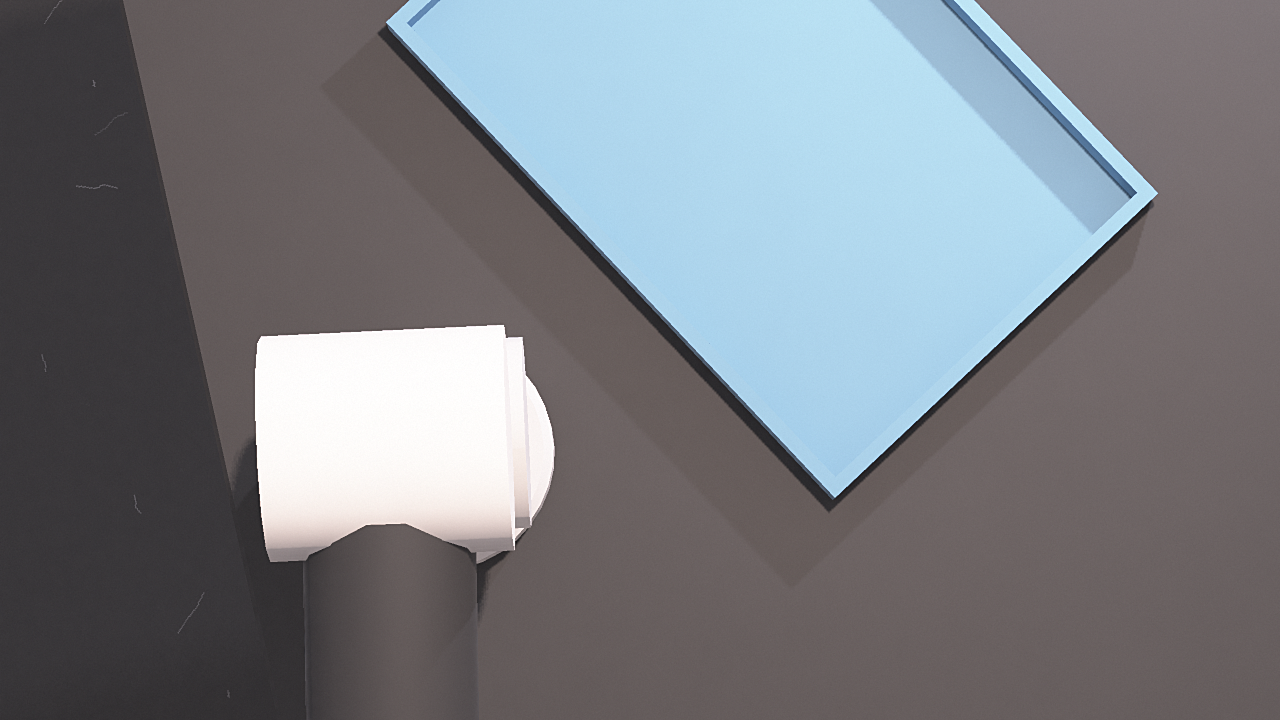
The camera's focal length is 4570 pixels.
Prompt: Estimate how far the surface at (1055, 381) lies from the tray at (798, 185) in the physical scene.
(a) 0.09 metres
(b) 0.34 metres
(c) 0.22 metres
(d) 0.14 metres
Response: (d)

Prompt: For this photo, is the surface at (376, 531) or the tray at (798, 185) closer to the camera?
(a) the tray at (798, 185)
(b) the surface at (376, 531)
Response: (b)

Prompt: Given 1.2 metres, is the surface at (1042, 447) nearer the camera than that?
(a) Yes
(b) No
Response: (b)

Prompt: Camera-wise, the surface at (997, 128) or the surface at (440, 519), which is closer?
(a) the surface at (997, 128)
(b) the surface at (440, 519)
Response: (b)

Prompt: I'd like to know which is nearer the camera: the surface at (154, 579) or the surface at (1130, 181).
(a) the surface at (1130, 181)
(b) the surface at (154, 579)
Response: (a)

